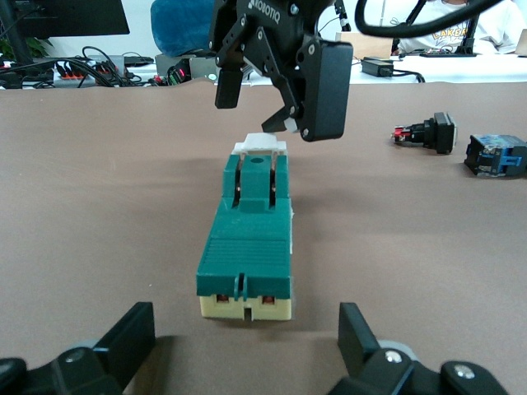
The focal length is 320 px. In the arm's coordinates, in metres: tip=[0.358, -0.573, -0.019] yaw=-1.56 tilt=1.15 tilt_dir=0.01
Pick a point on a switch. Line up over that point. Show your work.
Switch: pixel (248, 239)
Spot straight below the gripper: (246, 321)
Offset right in the picture: about 0.002 m
Offset up in the picture: about 0.021 m
Picture right, in the arm's axes = (cos(yaw), sin(yaw)) = (cos(-1.56), sin(-1.56)) = (0.011, -1.000)
Picture up, in the arm's axes = (-sin(yaw), cos(yaw)) = (1.000, 0.011)
Move = offset right * picture right + offset up * picture up = 0.002 * (0.011, -1.000) + 0.021 * (1.000, 0.011) = (0.021, -0.002) m
Target = tip + move = (0.358, -0.573) + (0.021, -0.002) = (0.379, -0.575) m
Distance to move = sqrt(0.021^2 + (-0.002)^2) = 0.021 m
Lined up to begin with (within 0.02 m)? 0.021 >= 0.02, so no
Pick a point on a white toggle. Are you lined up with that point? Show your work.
White toggle: pixel (261, 146)
Spot straight below the gripper: (246, 321)
Offset right in the picture: about 0.009 m
Offset up in the picture: about 0.108 m
Picture right, in the arm's axes = (cos(yaw), sin(yaw)) = (cos(-1.56), sin(-1.56)) = (0.011, -1.000)
Picture up, in the arm's axes = (-sin(yaw), cos(yaw)) = (1.000, 0.011)
Move = offset right * picture right + offset up * picture up = 0.009 * (0.011, -1.000) + 0.108 * (1.000, 0.011) = (0.108, -0.008) m
Target = tip + move = (0.358, -0.573) + (0.108, -0.008) = (0.466, -0.581) m
Distance to move = sqrt(0.108^2 + (-0.008)^2) = 0.108 m
Lined up (within 0.02 m)? 0.108 >= 0.02, so no
